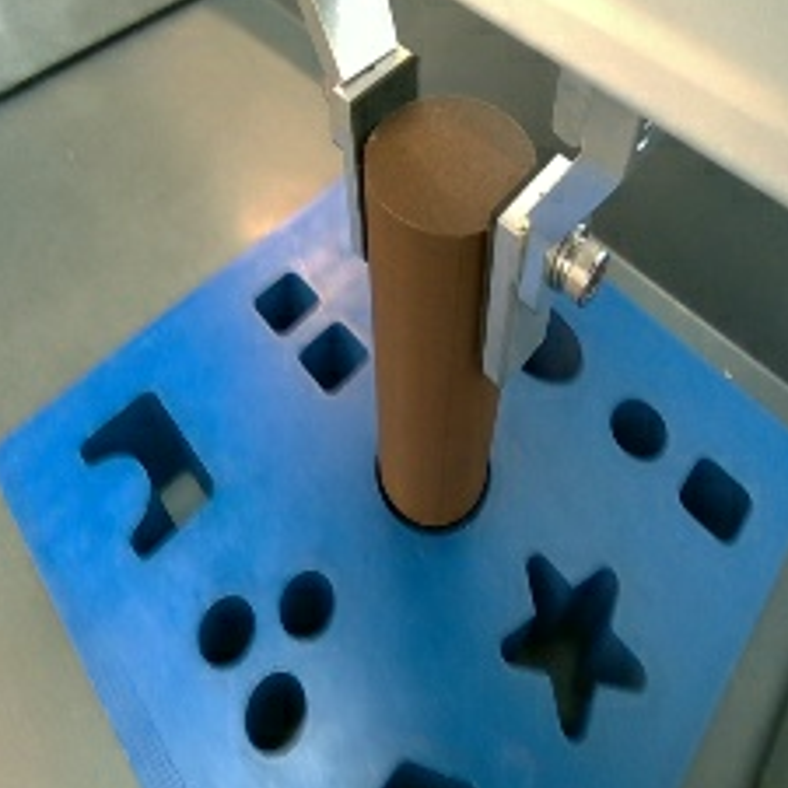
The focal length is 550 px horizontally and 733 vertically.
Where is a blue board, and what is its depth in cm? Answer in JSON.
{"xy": [271, 653], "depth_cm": 17.3}
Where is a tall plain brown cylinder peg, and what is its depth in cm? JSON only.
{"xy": [439, 173], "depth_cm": 11.6}
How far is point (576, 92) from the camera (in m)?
0.100
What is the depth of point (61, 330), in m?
0.296
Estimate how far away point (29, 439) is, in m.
0.206
